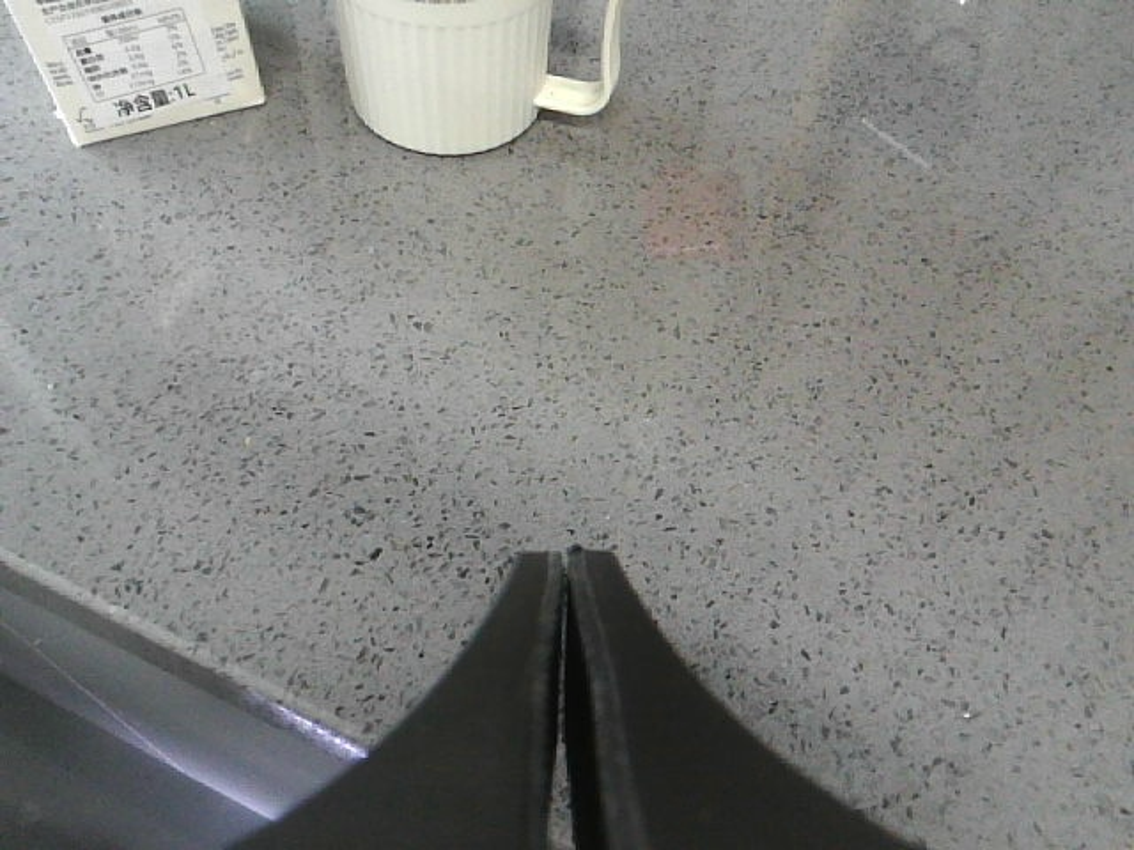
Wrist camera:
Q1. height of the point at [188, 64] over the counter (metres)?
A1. About 0.024 meters.

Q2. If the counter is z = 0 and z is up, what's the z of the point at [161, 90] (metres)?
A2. About 0.015 meters.

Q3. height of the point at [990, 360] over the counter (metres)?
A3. About 0.000 meters.

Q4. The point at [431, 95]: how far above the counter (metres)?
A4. About 0.028 meters.

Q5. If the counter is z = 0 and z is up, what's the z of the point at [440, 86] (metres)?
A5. About 0.031 meters.

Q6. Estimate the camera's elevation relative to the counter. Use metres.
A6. About 0.218 meters.

